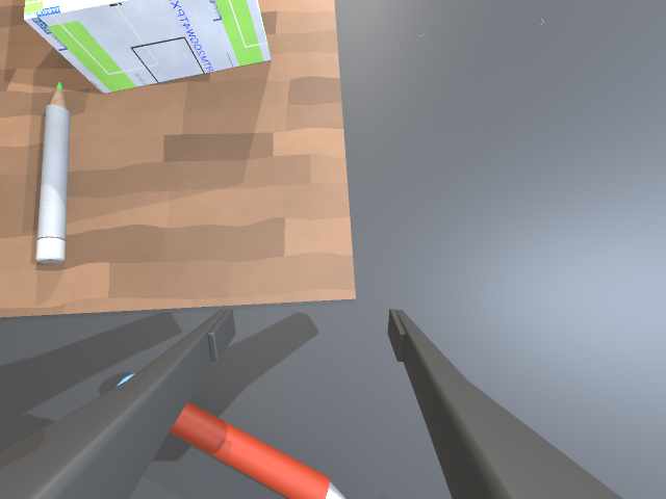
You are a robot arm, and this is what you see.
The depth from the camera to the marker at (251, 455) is 4.7 in.
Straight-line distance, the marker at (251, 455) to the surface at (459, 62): 11.6 in.
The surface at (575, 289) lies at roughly 5.9 in from the camera.
